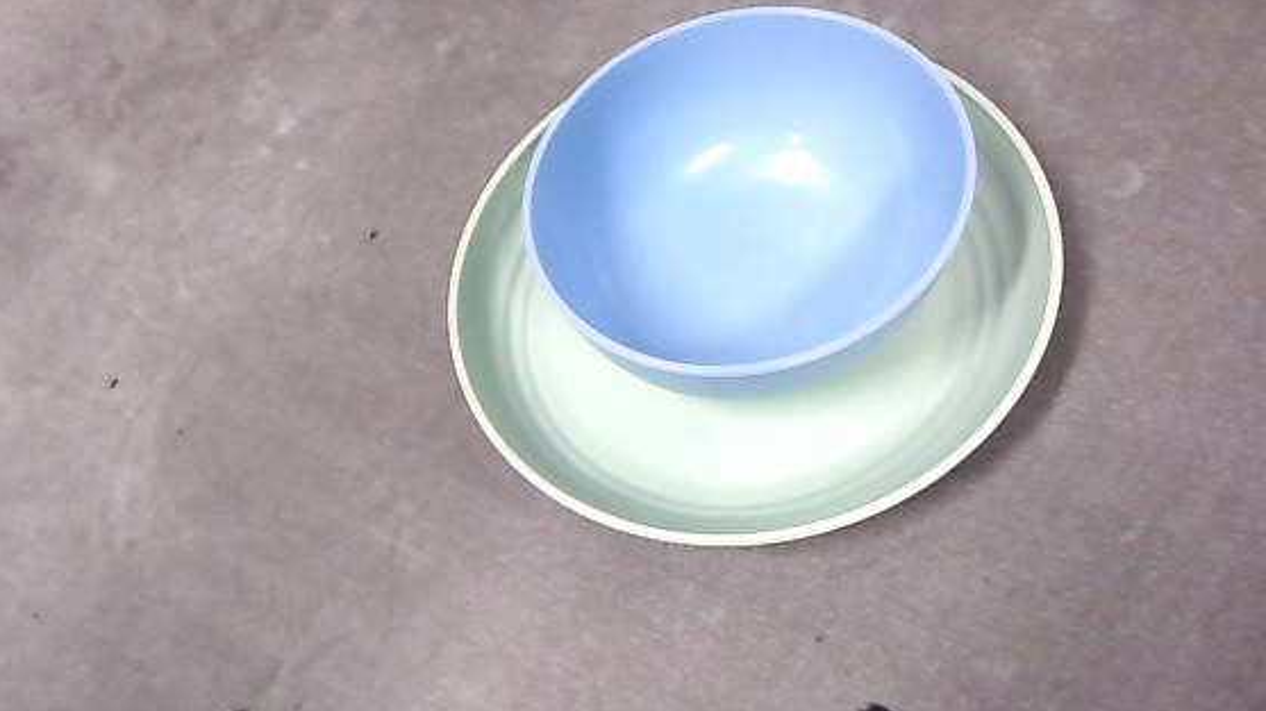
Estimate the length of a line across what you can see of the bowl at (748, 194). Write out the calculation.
Physical size ≈ 13.6 cm
Opposite edges: (534, 263), (966, 119)
Apparent size = √((966 - 534)² + (263 - 119)²) = 455 px
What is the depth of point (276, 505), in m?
0.378
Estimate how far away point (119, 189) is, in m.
0.462
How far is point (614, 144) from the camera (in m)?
0.365
